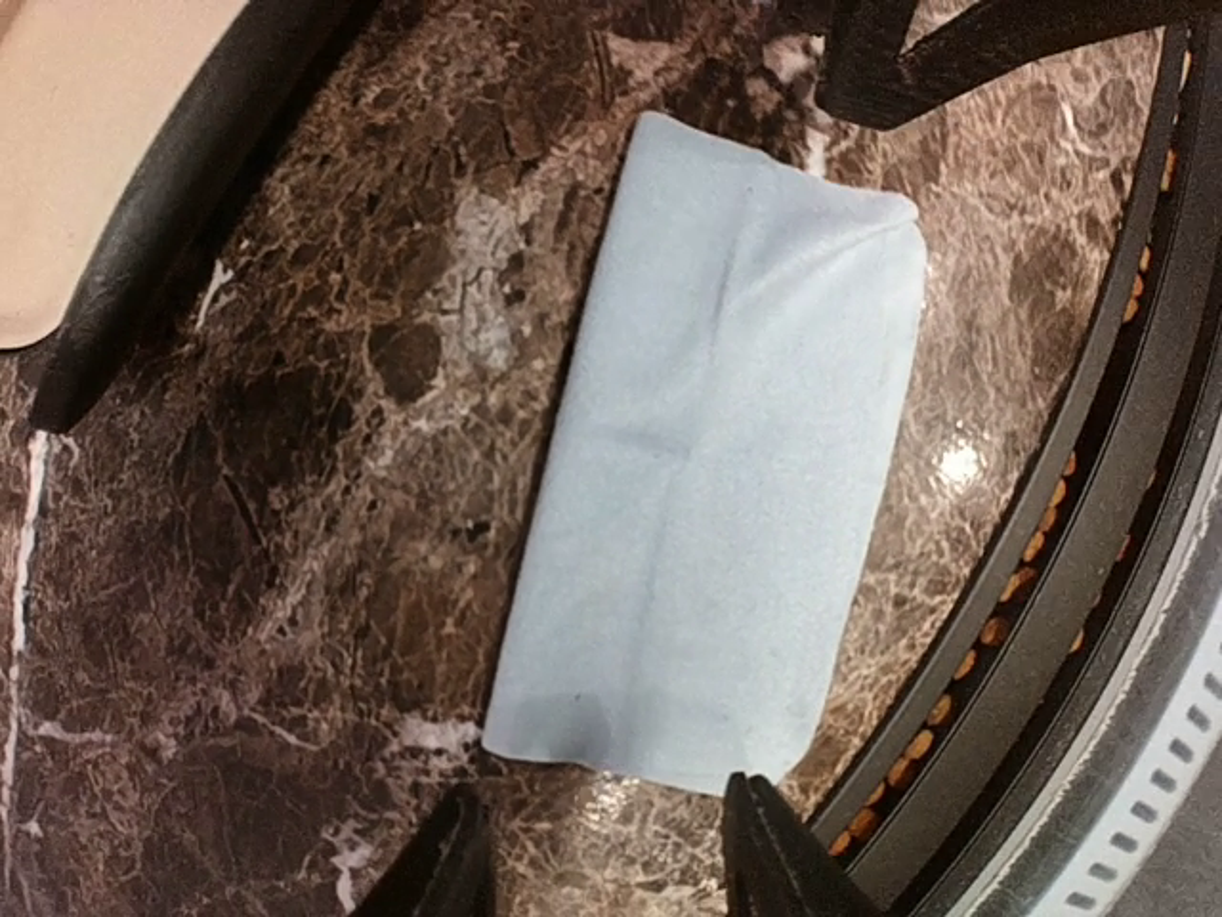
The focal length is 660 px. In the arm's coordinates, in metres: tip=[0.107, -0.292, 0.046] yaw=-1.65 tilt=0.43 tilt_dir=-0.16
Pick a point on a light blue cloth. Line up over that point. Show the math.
Light blue cloth: pixel (718, 459)
Going straight down, the gripper lands at: (602, 724)
Error right in the picture ≈ 0.024 m
Error up in the picture ≈ 0.054 m
Picture right, in the arm's axes = (cos(yaw), sin(yaw)) = (cos(-1.65), sin(-1.65)) = (-0.079, -0.997)
Picture up, in the arm's axes = (-sin(yaw), cos(yaw)) = (0.997, -0.079)
Move = error right × picture right + error up × picture up = 0.024 × (-0.079, -0.997) + 0.054 × (0.997, -0.079) = (0.052, -0.028) m
New position = tip + move = (0.107, -0.292) + (0.052, -0.028) = (0.159, -0.320) m
Length of the move = √(0.052² + (-0.028)²) = 0.059 m
Already lined up (within 0.02 m)? 0.059 ≥ 0.02, so no
